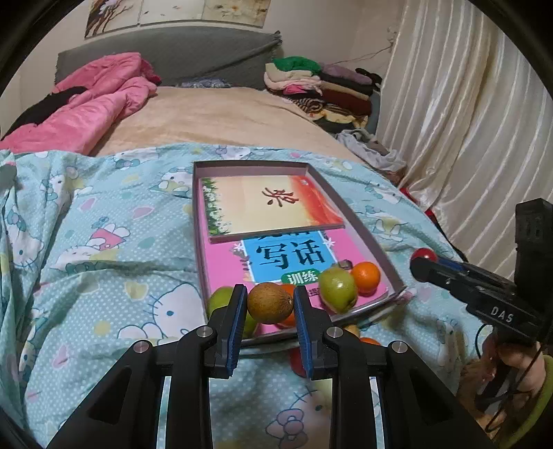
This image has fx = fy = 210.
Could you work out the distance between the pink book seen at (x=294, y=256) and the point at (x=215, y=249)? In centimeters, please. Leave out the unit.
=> 9.8
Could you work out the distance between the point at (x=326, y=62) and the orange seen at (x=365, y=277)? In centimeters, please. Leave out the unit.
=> 236.1
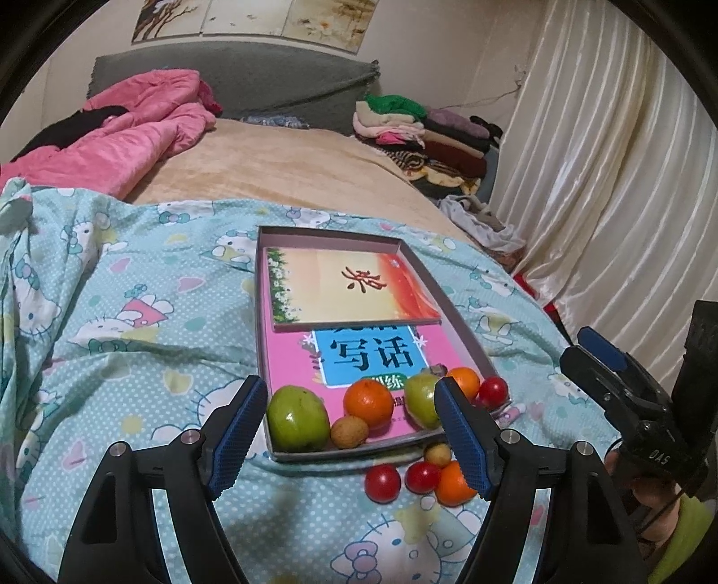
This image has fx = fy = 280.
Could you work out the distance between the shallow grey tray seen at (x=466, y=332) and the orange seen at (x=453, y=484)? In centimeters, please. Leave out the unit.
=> 17.5
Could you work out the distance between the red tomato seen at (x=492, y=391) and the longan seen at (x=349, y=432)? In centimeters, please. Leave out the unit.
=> 14.2
